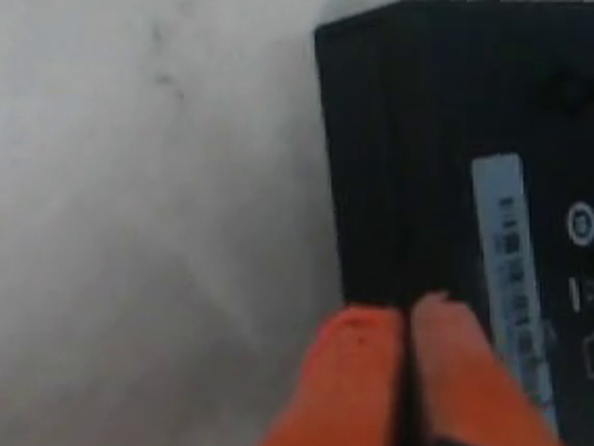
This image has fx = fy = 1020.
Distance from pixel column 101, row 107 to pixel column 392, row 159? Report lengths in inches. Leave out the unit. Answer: 1.4
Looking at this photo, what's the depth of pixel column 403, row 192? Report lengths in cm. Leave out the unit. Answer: 12.7
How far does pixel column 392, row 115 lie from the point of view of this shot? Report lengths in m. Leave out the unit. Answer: 0.128
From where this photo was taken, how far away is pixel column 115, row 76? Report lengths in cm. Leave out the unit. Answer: 12.6
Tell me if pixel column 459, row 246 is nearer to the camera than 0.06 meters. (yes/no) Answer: no
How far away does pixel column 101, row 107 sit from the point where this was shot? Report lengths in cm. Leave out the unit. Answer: 12.5
